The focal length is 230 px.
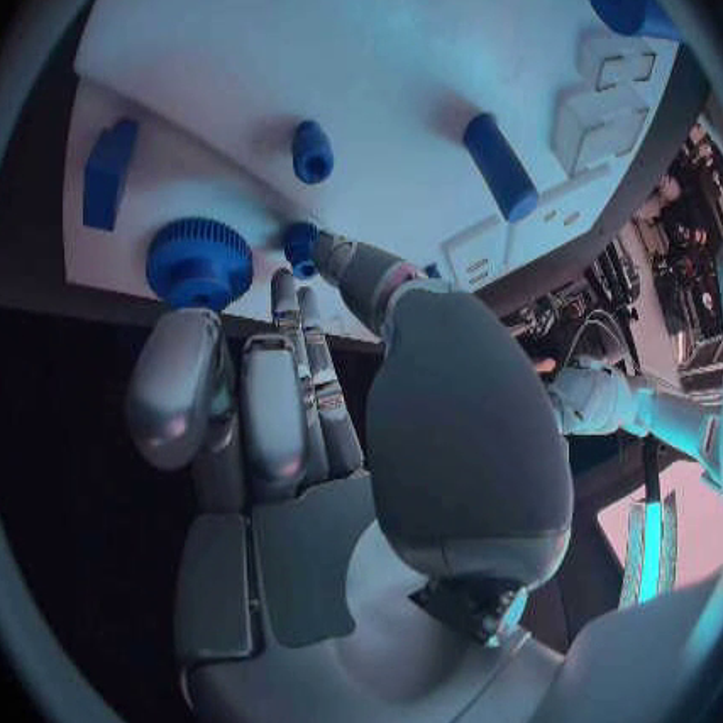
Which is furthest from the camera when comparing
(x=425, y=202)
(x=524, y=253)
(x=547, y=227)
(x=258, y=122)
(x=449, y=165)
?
(x=524, y=253)

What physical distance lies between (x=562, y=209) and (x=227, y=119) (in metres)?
0.256

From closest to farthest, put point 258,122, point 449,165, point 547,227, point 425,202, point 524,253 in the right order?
1. point 258,122
2. point 449,165
3. point 425,202
4. point 547,227
5. point 524,253

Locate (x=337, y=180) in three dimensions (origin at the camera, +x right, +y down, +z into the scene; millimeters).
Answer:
(-11, -65, 89)

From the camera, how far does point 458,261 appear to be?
0.192 metres

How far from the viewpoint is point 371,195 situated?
10.5 centimetres

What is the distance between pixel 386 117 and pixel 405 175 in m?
0.033

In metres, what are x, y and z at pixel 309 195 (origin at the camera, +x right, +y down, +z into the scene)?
(-0.024, -0.059, 0.090)

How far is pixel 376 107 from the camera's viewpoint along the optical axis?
0.060m

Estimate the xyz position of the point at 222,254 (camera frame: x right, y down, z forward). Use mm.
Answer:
(-70, -42, 97)

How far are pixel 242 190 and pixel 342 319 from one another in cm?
17.8

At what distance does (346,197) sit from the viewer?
0.332 ft

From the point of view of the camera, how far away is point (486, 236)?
16.3 cm

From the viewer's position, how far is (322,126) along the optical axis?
6.1 cm

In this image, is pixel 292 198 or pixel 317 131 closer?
pixel 317 131

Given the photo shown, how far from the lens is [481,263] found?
0.677 feet

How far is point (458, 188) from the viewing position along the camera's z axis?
0.362 ft

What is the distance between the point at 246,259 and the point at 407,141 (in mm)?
93

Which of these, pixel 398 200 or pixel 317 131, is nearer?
pixel 317 131

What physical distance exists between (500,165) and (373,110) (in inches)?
1.99

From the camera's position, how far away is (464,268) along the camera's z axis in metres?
0.209

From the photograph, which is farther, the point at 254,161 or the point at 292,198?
the point at 292,198
